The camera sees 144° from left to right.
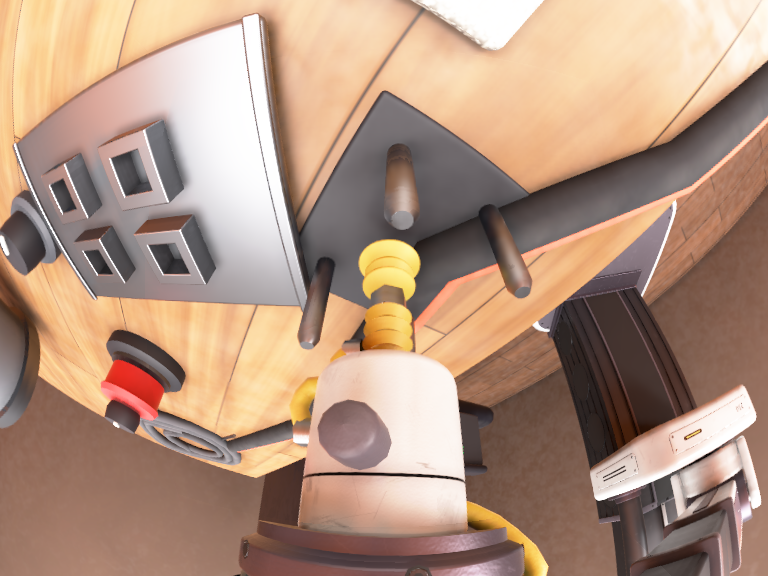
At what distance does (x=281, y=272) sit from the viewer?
6.01 inches

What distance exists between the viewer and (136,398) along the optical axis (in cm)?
20.6

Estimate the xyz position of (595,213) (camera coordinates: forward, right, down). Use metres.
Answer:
(0.112, 0.095, -0.034)

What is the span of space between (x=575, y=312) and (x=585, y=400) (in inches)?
10.38

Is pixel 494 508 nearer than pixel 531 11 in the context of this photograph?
No

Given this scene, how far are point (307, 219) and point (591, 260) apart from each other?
0.530 ft

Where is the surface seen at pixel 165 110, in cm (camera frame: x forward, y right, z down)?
(8.9, -9.2, -7.4)

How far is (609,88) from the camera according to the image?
0.085 metres

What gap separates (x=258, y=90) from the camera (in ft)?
0.284

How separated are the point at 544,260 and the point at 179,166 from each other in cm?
19.2

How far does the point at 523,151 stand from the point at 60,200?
0.827 feet

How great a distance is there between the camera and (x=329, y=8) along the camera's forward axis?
0.075 metres

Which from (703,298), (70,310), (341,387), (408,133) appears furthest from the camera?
(703,298)

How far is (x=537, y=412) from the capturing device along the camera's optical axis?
163.6 centimetres

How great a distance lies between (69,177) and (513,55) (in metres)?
0.216

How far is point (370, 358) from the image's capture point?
0.070m

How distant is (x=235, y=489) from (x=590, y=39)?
196.3cm

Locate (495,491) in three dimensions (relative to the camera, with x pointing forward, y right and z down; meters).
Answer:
(1.592, 0.729, 1.330)

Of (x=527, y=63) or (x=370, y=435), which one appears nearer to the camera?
(x=370, y=435)

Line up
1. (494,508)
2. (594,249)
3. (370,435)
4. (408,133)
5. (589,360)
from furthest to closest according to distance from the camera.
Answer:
1. (494,508)
2. (589,360)
3. (594,249)
4. (408,133)
5. (370,435)

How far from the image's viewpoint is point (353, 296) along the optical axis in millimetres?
175

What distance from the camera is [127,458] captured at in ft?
3.407

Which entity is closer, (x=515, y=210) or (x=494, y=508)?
(x=515, y=210)
